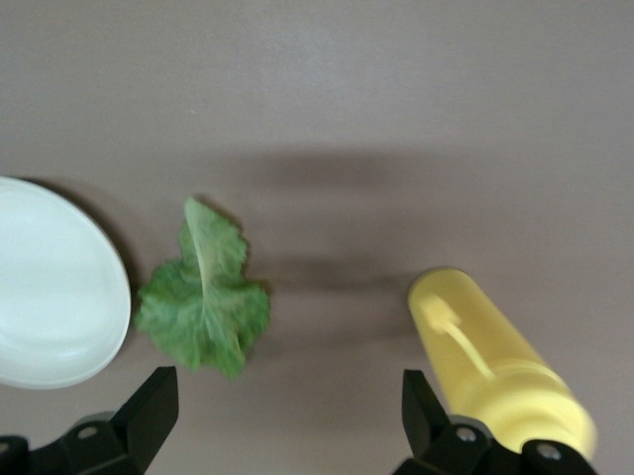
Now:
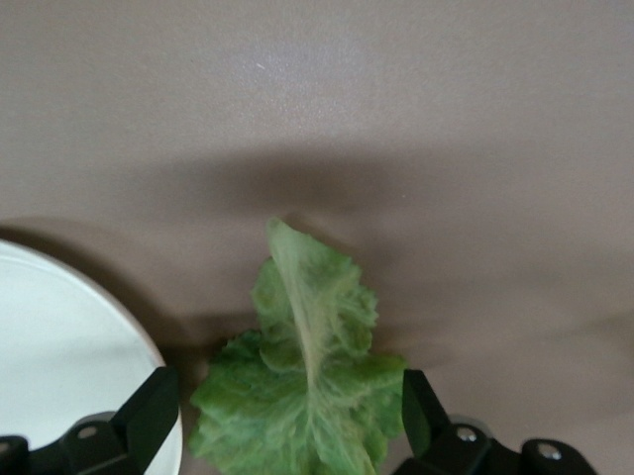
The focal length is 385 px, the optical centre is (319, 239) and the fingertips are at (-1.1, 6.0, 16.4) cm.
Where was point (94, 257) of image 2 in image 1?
[91, 203]
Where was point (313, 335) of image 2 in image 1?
[205, 261]
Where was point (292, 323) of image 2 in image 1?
[195, 253]
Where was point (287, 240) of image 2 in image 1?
[192, 207]
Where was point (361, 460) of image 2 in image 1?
[231, 340]
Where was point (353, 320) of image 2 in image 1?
[230, 256]
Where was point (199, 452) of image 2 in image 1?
[140, 326]
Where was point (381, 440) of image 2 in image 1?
[249, 334]
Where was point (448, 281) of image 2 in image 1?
[291, 243]
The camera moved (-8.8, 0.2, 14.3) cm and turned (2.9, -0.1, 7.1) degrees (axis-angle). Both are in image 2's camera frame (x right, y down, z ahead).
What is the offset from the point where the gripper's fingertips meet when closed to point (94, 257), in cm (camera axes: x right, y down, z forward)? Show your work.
Same point in image 1: (91, 203)
Lens distortion: small
With the camera's turn undone = (91, 203) rotated by (-2.9, 0.1, -7.1) degrees = (91, 251)
Parallax in y = 251 - 257 = -6 px, too small to triangulate
Estimated depth: about 19.2 cm
Right of the camera = (x - centre x) * depth / focal length = (94 - 319) * 19.2 / 385 = -11.2 cm
Down from the camera = (y - centre y) * depth / focal length = (257 - 239) * 19.2 / 385 = 0.9 cm
Offset = (right, down, depth) - fingertips = (-11.2, 0.9, 19.2) - (-1.1, 6.0, 16.4) = (-10.1, -5.1, 2.8) cm
Between the fingers? no
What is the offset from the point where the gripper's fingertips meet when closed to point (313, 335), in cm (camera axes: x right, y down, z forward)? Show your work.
Same point in image 1: (205, 261)
Lens distortion: small
With the camera's turn undone = (205, 261) rotated by (-2.9, 0.1, -7.1) degrees = (210, 295)
Parallax in x = 210 - 313 = -103 px
Pixels from centre = 210 - 319 = -109 px
Depth = (focal length * move right - pixels from centre * move ahead) / parallax = (385 * (-8.8) - (-109) * 14.3) / (-103) = (-3388 - (-1558.7)) / (-103) = -1829.3 / (-103) = 17.8 cm
Right of the camera = (x - centre x) * depth / focal length = (313 - 319) * 17.8 / 385 = -0.3 cm
Down from the camera = (y - centre y) * depth / focal length = (335 - 239) * 17.8 / 385 = 4.4 cm
Offset = (right, down, depth) - fingertips = (-0.3, 4.4, 17.8) - (-1.1, 6.0, 16.4) = (0.8, -1.6, 1.4) cm
Between the fingers? no
